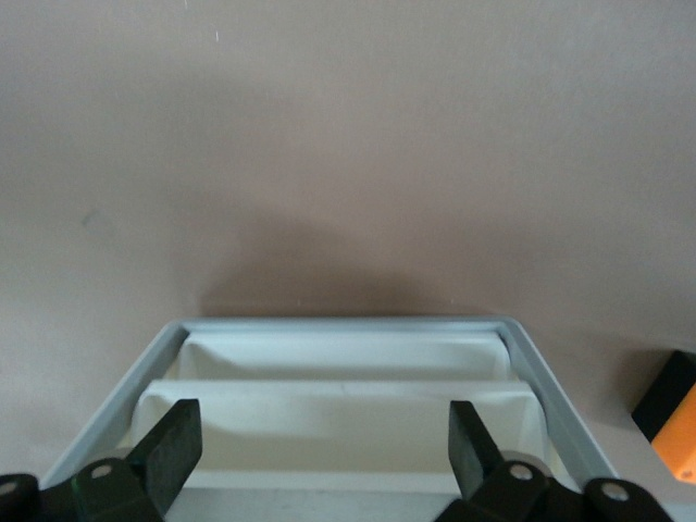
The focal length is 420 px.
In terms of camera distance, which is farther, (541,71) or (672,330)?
(672,330)

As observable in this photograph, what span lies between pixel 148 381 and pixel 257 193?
153 mm

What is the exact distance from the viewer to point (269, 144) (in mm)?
298

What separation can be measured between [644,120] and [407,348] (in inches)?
8.85

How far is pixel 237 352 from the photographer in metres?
0.335

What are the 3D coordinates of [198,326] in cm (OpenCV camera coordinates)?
(-12.4, 5.0, 34.1)

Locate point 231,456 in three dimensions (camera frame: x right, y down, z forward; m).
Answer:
(-0.084, 0.133, 0.292)

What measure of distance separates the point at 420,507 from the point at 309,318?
6.94 inches

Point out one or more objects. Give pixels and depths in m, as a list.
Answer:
- shallow white tray-like drawer (338, 406): 0.273 m

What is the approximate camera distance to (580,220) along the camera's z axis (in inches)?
11.93

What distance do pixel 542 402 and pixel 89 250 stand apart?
1.169 feet

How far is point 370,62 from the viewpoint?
0.272 metres

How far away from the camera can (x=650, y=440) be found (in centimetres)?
34.4

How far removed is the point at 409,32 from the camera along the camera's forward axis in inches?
10.36

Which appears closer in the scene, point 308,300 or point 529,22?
point 529,22

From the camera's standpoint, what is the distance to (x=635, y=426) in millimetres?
374

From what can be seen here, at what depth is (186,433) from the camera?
5.41 inches
